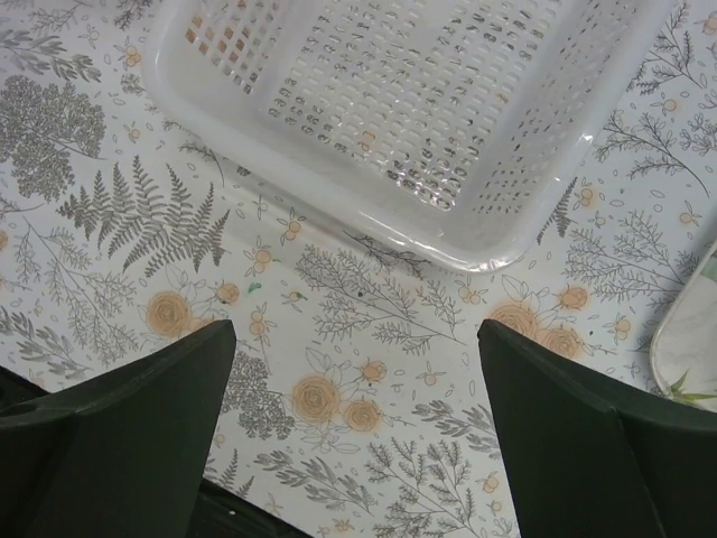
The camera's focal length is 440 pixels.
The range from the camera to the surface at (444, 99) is 36 centimeters.
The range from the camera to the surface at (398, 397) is 36 centimeters.
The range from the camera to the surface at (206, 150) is 38 centimeters.
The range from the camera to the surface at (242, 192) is 37 centimeters.
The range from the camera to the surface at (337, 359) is 37 centimeters.
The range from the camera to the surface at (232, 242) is 37 centimeters.
